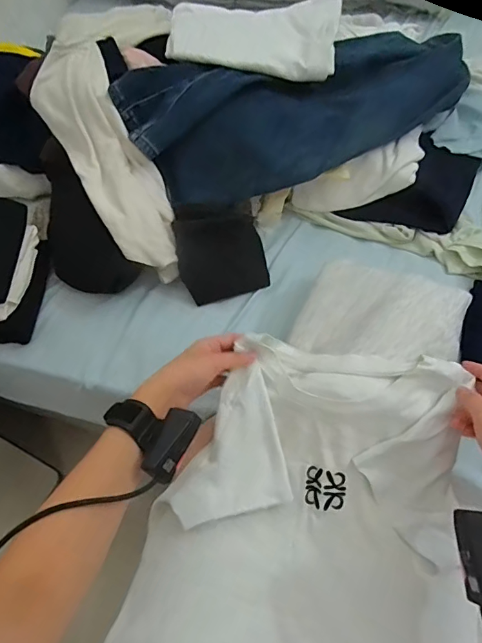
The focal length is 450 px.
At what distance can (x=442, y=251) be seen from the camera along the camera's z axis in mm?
705

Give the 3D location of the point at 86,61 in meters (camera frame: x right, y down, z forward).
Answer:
(-0.235, -0.396, 0.673)

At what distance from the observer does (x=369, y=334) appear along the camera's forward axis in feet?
1.719

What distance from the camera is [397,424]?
0.484 metres

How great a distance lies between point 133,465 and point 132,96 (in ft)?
1.748

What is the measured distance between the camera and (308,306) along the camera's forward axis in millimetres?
592

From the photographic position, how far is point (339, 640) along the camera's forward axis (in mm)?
447

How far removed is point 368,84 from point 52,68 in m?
0.489

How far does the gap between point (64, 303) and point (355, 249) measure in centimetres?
48.1

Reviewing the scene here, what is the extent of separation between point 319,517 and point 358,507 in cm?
4.5

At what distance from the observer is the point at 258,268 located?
690mm

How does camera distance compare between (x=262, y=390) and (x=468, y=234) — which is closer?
(x=262, y=390)

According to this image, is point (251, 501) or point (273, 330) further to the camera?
point (273, 330)

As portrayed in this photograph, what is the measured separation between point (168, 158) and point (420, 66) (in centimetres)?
41.6

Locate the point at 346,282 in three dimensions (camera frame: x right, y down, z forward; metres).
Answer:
(0.138, -0.051, 0.584)

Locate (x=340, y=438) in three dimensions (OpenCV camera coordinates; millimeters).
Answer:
(112, 131, 502)

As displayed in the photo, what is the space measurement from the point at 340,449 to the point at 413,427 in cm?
8.3

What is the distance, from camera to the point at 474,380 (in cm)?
47.5

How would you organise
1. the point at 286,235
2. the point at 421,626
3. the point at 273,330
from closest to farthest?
the point at 421,626 → the point at 273,330 → the point at 286,235

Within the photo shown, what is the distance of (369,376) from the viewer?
0.492 meters

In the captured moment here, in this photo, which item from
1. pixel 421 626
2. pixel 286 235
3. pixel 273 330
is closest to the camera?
pixel 421 626

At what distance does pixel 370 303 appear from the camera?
55.2 cm

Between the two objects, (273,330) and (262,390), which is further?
(273,330)
